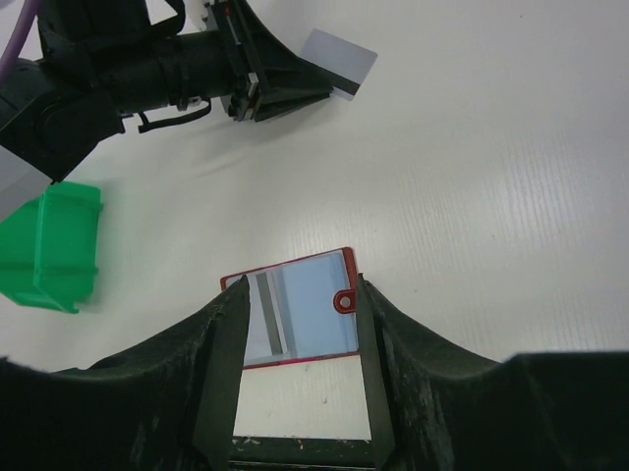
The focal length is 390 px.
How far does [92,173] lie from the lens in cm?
53.9

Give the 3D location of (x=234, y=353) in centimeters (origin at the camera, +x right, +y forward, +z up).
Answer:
(-2.6, 11.9, -3.6)

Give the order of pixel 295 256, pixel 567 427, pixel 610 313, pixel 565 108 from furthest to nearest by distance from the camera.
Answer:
pixel 295 256 > pixel 565 108 > pixel 610 313 > pixel 567 427

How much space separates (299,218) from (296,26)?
0.216 meters

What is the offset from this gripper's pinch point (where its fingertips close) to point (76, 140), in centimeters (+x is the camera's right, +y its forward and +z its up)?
(-17.4, 13.7, 9.2)

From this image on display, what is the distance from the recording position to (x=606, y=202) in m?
0.302

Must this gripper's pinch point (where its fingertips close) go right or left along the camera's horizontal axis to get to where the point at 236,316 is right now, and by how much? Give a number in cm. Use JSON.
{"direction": "left", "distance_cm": 2.0}

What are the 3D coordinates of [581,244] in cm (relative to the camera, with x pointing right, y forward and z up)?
(21.2, 30.6, -0.6)

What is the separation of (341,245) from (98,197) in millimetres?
359

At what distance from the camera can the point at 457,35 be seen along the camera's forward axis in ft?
1.172

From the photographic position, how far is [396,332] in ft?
0.302

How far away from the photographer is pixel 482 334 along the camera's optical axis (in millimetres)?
330

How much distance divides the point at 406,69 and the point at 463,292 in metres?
0.220

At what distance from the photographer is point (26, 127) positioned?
0.258 metres

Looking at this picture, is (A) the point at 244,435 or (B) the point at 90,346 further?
(B) the point at 90,346

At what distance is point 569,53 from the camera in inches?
12.59

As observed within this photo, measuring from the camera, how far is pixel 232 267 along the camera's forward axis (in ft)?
1.424

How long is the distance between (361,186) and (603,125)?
0.206 metres

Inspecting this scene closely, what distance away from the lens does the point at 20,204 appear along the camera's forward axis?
0.927 feet

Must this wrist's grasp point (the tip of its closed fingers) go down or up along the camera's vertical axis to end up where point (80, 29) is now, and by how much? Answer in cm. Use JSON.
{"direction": "up", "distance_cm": 16.5}

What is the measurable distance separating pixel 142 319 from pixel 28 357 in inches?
9.26

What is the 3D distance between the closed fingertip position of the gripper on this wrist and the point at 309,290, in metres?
0.241

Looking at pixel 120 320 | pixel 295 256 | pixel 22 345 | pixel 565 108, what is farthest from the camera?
pixel 22 345

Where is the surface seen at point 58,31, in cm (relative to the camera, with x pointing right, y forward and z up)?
(-18.3, 26.9, 14.6)

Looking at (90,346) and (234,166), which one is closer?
(234,166)

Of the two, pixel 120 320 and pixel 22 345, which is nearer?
pixel 120 320

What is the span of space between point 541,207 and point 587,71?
118mm
